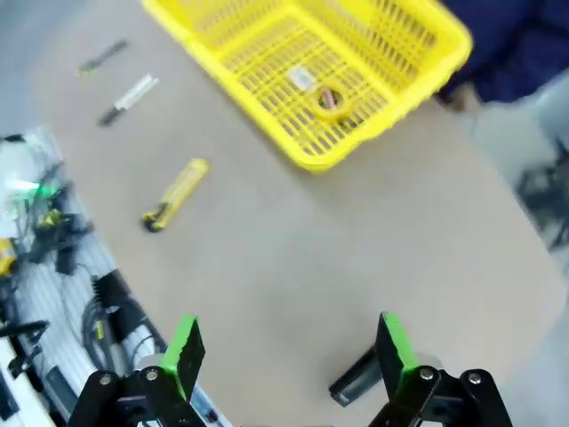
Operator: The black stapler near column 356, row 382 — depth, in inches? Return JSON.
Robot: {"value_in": 15.6}
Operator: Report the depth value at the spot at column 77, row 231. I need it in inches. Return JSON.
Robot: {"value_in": 25.4}
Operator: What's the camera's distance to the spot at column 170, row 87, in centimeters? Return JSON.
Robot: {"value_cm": 51.5}
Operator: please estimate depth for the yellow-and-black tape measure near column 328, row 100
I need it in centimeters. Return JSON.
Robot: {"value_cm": 45.5}
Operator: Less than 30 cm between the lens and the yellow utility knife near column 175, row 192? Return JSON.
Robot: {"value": false}
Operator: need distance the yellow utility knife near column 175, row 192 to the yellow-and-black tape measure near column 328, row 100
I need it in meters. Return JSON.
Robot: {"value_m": 0.278}
